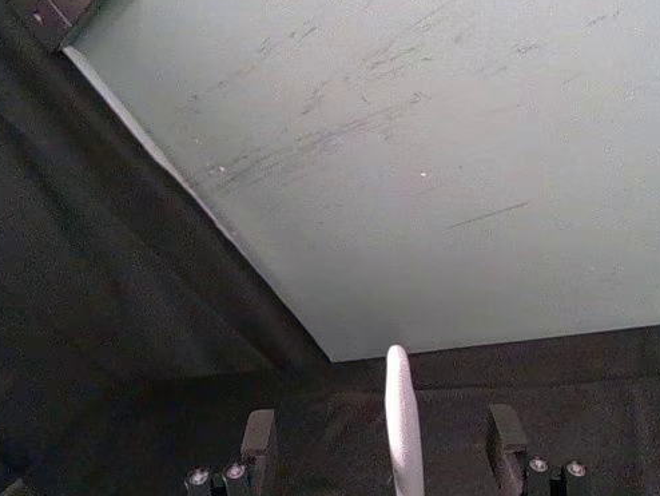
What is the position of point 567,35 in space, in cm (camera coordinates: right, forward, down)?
(24.5, 52.7, -22.0)

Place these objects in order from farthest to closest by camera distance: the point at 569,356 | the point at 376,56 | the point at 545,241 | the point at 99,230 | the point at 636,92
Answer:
1. the point at 99,230
2. the point at 545,241
3. the point at 376,56
4. the point at 636,92
5. the point at 569,356

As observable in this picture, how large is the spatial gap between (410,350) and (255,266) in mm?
328

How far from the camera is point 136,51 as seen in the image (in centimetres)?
79.2

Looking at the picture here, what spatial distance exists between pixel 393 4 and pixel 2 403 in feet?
2.63

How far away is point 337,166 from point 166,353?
47.1 centimetres

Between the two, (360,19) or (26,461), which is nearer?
(360,19)

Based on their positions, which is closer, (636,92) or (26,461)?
(636,92)

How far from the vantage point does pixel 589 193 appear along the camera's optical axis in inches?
24.63

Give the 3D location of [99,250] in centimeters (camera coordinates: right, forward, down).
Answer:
(-38.6, 89.1, 0.4)

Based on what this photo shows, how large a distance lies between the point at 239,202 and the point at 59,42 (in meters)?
0.37

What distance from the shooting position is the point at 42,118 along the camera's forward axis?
0.83m

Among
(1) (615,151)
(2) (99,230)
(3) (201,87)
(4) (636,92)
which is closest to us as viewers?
(4) (636,92)

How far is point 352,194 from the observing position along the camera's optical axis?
78.9 centimetres

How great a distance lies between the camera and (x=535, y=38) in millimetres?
542

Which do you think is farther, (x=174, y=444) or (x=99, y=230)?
(x=99, y=230)

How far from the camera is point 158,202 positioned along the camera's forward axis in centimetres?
90.2

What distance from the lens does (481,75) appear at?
0.59 metres

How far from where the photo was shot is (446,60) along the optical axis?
600mm

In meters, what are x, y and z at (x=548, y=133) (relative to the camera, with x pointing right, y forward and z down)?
(0.255, 0.600, -0.134)

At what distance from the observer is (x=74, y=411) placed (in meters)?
0.88

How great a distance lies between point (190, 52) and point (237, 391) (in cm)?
47.4

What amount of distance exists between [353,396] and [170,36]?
0.57m
